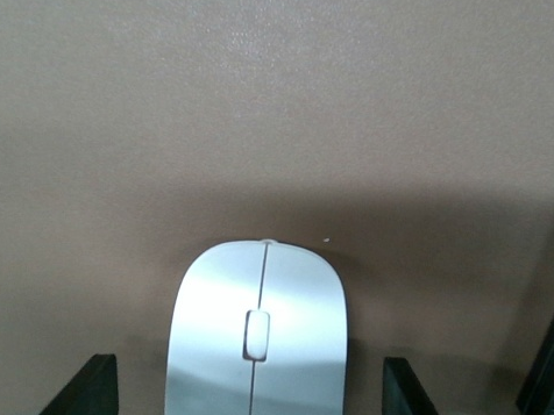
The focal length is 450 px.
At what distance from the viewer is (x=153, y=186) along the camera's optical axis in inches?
6.26

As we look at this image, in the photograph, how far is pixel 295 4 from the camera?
14.2 centimetres

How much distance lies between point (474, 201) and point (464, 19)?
2.29 inches

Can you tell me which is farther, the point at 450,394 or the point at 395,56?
the point at 450,394

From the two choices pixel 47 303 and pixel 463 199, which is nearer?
pixel 463 199

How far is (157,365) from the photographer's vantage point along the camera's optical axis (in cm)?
17.3

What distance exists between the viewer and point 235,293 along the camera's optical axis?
0.479 feet

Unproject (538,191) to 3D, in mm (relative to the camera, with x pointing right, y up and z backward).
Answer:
(85, 5, -145)

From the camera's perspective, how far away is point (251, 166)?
0.154 meters

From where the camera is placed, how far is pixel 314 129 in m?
0.149

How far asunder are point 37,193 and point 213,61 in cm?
8.1

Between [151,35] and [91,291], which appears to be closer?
[151,35]

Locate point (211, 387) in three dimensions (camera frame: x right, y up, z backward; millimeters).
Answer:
(-21, -58, -147)

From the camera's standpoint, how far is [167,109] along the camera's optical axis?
0.153m

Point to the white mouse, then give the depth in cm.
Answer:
[256,359], 14.5 cm

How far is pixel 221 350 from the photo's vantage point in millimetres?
146

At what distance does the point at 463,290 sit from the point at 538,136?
0.184 feet

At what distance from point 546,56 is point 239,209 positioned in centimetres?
11.0
